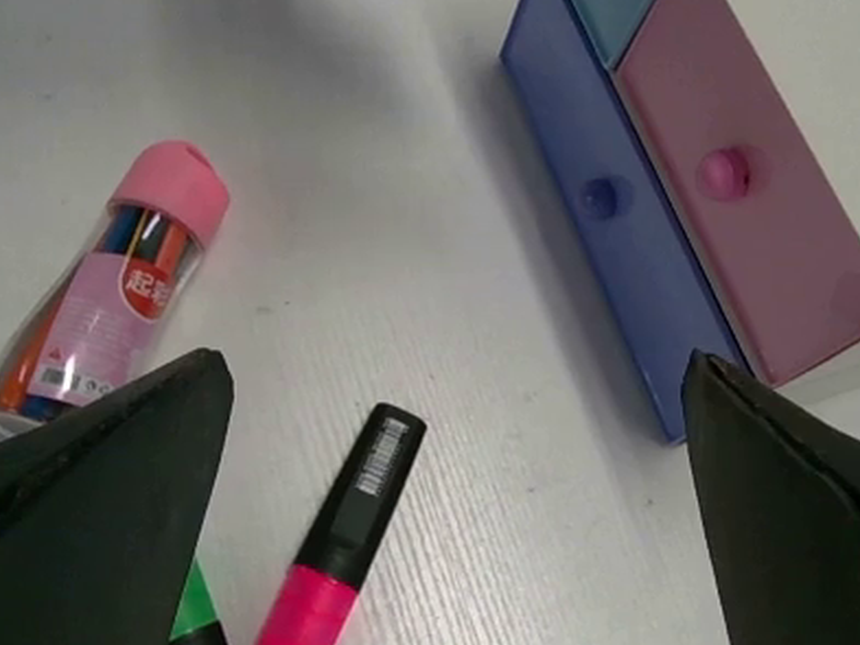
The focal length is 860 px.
Q1. The pink knob @ (721, 178) is to the right of the end effector, true? (yes/no)
A1. yes

Q2. Which way is the pink drawer @ (799, 287) from the gripper, left or right?
A2. right

Q3. What is the fingertip distance to the wide periwinkle drawer @ (648, 272)? In cm, please. Leave out the unit.
A3. 23.7

Q4. With 10 centimetres more along my pointing direction, would I still be short of the pink knob @ (721, 178)? (yes/no)
A4. yes

Q5. Compute the distance along the gripper's forward axis from the finger tips to the pink drawer @ (799, 287). In cm, please. Leave out the unit.
A5. 10.2

